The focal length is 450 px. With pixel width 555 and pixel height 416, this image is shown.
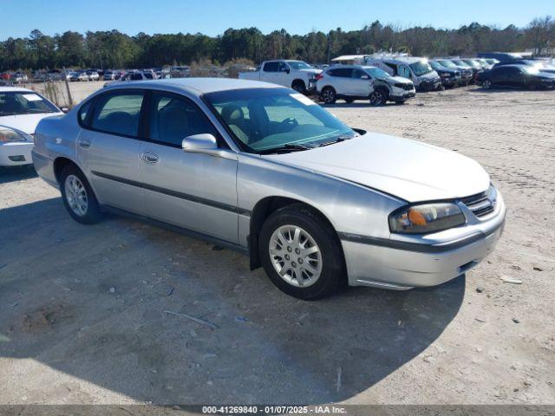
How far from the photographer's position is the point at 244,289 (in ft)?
12.4

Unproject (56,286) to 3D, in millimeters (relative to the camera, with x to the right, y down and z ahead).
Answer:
(-1908, 678, 3879)

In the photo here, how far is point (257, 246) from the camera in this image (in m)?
3.72

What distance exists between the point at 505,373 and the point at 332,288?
122 centimetres

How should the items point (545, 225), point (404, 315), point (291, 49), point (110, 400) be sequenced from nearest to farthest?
point (110, 400) → point (404, 315) → point (545, 225) → point (291, 49)

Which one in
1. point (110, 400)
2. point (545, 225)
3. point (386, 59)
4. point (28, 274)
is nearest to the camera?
point (110, 400)

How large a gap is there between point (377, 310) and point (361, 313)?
0.45 ft

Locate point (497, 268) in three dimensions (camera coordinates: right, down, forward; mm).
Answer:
(1967, 539, 4016)

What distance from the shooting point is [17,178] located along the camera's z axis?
299 inches

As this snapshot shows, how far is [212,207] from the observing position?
382cm

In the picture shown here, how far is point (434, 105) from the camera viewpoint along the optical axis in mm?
18406

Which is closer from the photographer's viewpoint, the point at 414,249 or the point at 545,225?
the point at 414,249

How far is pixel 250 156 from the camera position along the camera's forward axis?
3.59m

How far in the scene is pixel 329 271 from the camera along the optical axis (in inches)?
129

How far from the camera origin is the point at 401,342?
9.96ft

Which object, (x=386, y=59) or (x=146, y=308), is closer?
(x=146, y=308)

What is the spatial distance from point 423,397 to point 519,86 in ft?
86.6

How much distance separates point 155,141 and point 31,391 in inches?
91.1

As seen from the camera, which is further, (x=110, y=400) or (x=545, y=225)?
(x=545, y=225)

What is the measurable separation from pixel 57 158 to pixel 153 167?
1.81 m

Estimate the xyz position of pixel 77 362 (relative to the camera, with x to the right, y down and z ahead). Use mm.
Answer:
(-1289, 998, 2893)

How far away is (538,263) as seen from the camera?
4082mm

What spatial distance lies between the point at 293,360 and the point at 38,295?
2.28 m
